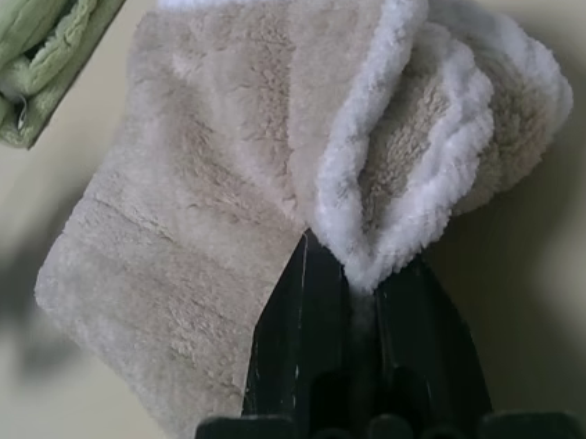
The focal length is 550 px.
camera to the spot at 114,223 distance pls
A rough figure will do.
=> 17 centimetres
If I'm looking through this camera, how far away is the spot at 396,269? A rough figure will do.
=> 10 centimetres
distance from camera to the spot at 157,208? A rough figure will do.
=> 16 centimetres
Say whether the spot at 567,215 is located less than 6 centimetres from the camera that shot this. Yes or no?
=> no
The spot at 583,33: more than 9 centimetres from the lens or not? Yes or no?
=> yes
